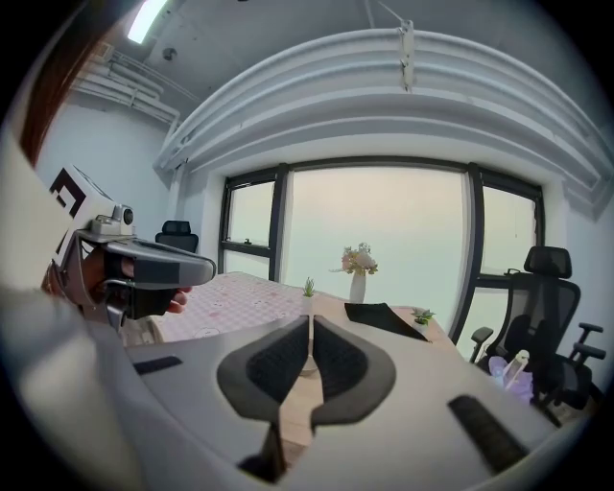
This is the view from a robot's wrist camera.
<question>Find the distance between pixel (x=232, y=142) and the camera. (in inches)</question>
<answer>48.9 in</answer>
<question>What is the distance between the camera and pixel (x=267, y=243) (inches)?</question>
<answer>59.6 in</answer>
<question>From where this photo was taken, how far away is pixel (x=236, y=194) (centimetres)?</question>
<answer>170.3 cm</answer>
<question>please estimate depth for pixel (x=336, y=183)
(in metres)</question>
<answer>1.215 m</answer>
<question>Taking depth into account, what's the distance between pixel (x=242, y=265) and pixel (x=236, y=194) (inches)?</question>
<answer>36.2 in</answer>
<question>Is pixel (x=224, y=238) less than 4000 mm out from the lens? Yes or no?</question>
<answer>Yes</answer>
